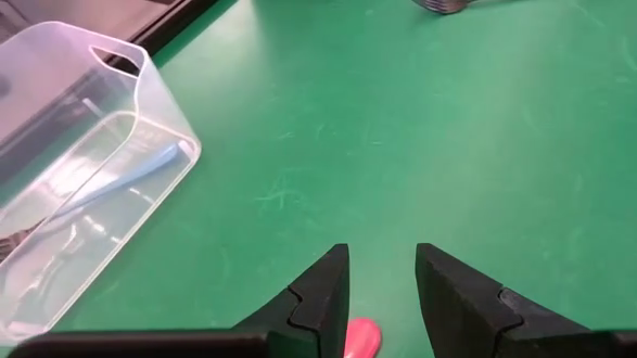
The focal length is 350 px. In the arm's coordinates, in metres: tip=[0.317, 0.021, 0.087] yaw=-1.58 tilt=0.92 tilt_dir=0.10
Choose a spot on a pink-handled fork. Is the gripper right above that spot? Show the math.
Pink-handled fork: at (360, 349)
Going straight down, the gripper lands at: (395, 327)
Offset right in the image ≈ -0.018 m
Offset up in the image ≈ -0.012 m
Image right, in the arm's axes = (cos(yaw), sin(yaw)) = (cos(-1.58), sin(-1.58)) = (-0.009, -1.000)
Image up, in the arm's axes = (-sin(yaw), cos(yaw)) = (1.000, -0.009)
Move = offset right × image right + offset up × image up = -0.018 × (-0.009, -1.000) + (-0.012) × (1.000, -0.009) = (-0.012, 0.018) m
Goal = tip + move = (0.317, 0.021) + (-0.012, 0.018) = (0.305, 0.039) m
Distance to move = √((-0.012)² + 0.018²) = 0.022 m
Lined up (within 0.02 m)? 0.022 ≥ 0.02, so no
